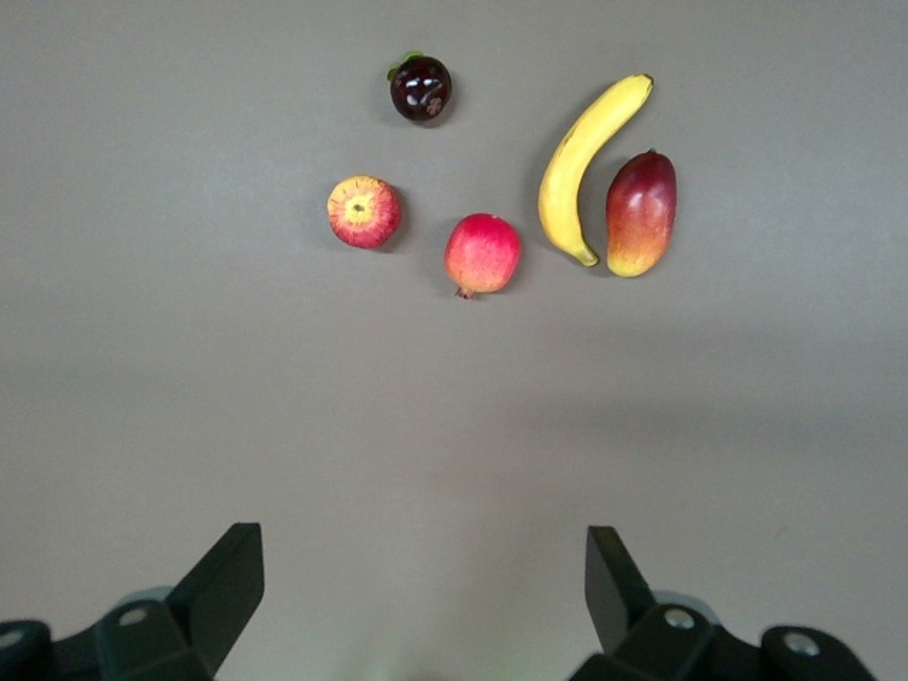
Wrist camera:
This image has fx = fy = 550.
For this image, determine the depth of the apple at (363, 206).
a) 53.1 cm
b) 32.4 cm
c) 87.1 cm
a

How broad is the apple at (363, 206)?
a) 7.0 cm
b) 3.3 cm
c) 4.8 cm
a

